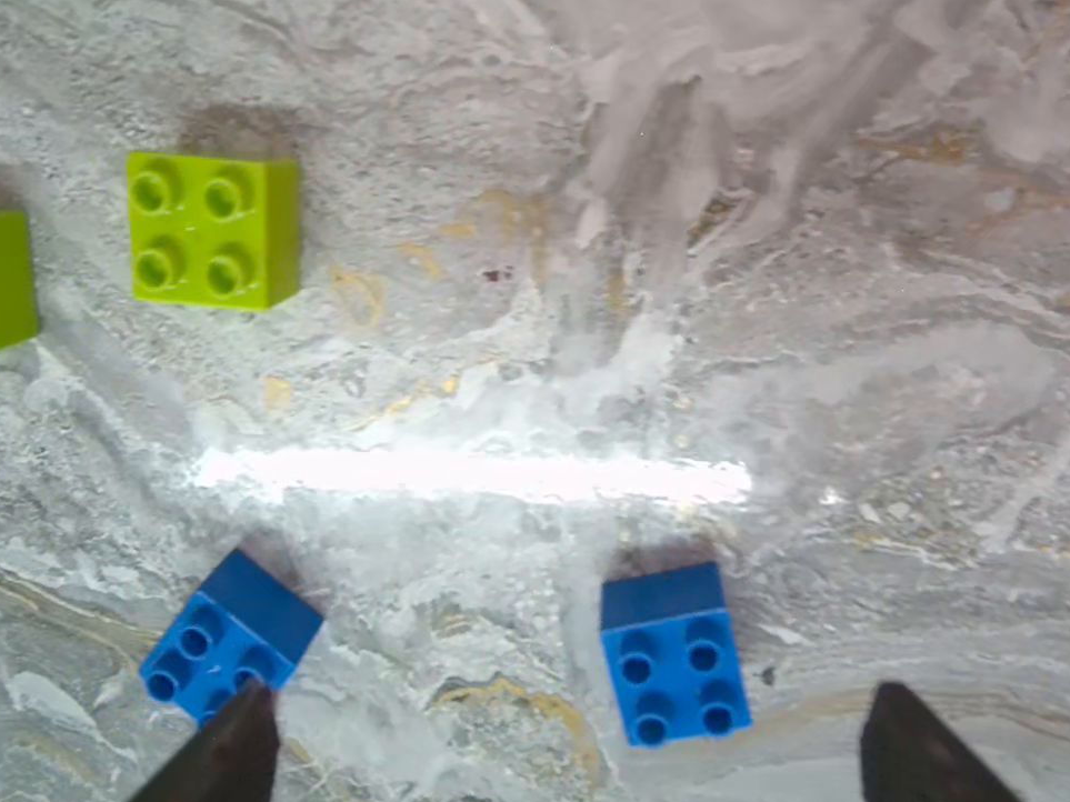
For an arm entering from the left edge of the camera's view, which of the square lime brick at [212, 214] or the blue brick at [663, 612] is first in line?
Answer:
the square lime brick
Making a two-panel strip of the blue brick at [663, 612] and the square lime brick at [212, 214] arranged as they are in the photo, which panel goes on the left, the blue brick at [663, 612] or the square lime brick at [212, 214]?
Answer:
the square lime brick
